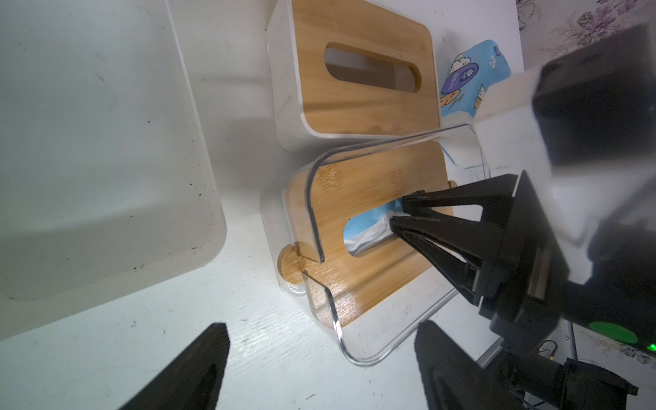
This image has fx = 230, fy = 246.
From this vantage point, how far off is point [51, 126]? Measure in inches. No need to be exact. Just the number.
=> 6
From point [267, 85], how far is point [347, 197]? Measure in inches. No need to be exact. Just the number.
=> 5
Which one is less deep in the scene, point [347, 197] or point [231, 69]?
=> point [347, 197]
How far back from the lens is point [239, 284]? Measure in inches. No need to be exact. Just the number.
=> 8
